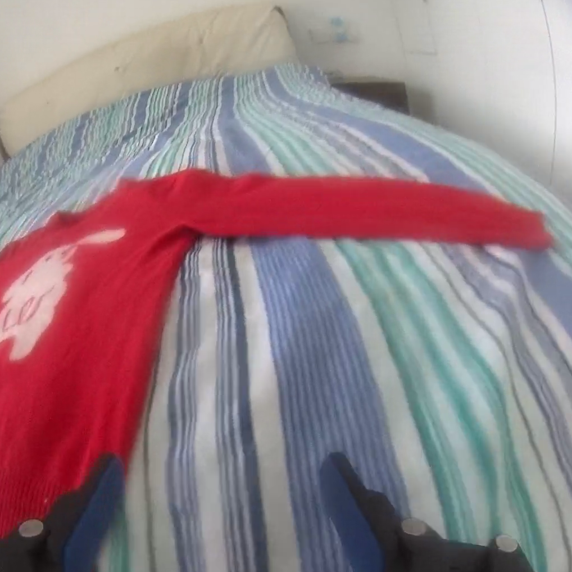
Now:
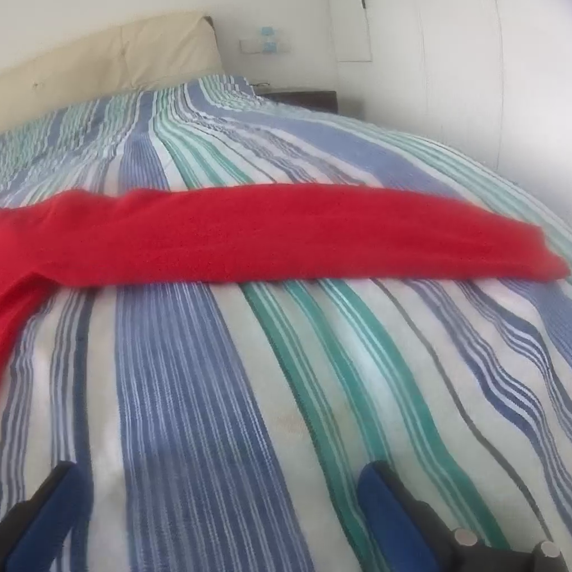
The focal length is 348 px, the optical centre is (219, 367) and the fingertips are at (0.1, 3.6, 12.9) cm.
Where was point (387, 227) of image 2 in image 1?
[430, 211]
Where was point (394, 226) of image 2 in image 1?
[435, 210]
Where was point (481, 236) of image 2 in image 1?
[496, 218]
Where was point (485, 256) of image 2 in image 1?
[496, 232]
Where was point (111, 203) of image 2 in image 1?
[230, 181]
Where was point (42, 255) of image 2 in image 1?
[184, 213]
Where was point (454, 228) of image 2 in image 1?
[477, 212]
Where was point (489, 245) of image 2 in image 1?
[500, 224]
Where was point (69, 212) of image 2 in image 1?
[197, 185]
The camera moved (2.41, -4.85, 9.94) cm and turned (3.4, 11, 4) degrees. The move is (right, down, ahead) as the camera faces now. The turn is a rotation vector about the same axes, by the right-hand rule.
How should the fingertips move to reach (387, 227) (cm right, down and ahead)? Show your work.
Same point in image 1: (430, 211)
Lens distortion: too large to triangulate
Depth by eye: about 17.3 cm
Right of the camera: about 9.7 cm
Down from the camera: about -8.1 cm
Offset = (right, down, depth) - fingertips = (9.7, -8.1, 17.3) - (0.1, 3.6, 12.9) = (9.6, -11.7, 4.4) cm
Would closing now pinch that exact spot? no
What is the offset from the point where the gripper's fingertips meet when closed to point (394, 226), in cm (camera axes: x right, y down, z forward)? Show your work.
Same point in image 1: (435, 210)
Lens distortion: too large to triangulate
Depth by eye: about 17.3 cm
Right of the camera: about 10.2 cm
Down from the camera: about -8.3 cm
Offset = (right, down, depth) - fingertips = (10.2, -8.3, 17.3) - (0.1, 3.6, 12.9) = (10.1, -11.9, 4.4) cm
Would closing now pinch that exact spot? no
